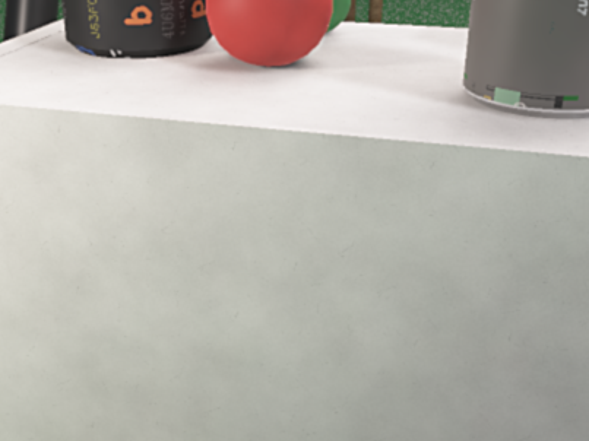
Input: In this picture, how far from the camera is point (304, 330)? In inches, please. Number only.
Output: 15.4
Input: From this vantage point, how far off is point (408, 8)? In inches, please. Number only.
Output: 91.8
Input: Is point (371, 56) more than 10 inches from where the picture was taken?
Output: Yep
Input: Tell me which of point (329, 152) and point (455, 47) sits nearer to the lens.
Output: point (329, 152)
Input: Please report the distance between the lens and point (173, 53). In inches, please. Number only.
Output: 18.5
